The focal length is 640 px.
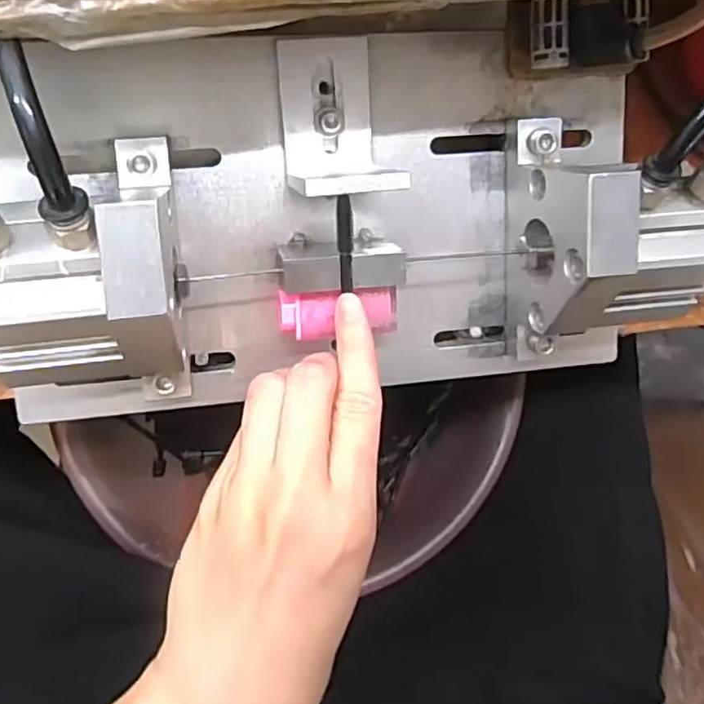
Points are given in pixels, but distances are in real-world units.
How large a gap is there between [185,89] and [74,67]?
4.4 cm

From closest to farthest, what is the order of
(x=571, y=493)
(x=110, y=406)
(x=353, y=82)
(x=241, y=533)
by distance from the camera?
(x=241, y=533) → (x=353, y=82) → (x=110, y=406) → (x=571, y=493)

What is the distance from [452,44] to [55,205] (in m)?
0.175

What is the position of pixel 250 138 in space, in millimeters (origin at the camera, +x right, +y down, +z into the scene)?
(-42, -91, 254)

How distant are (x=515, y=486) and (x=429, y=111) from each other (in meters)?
0.356

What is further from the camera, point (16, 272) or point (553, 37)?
point (553, 37)

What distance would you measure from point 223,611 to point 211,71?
197 millimetres

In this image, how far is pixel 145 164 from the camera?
0.767 feet

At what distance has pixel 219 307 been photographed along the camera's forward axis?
0.908 feet

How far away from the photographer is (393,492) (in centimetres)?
54.6

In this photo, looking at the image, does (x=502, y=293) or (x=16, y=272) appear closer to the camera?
(x=16, y=272)

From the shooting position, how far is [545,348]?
0.973 ft

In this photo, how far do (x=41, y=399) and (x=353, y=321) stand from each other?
13.9cm

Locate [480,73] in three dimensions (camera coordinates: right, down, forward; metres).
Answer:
(0.056, -0.123, 0.263)

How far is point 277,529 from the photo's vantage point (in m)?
0.219

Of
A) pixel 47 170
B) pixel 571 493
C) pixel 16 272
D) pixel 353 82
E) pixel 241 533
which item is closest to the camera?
pixel 47 170

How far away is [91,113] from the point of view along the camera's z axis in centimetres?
24.0

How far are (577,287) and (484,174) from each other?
0.072 meters

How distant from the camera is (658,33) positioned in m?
0.241

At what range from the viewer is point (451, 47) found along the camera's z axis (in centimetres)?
25.6

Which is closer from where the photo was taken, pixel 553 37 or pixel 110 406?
pixel 553 37

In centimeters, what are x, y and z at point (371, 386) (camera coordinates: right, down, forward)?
(0.7, 1.0, 24.5)

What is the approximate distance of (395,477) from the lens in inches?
21.63
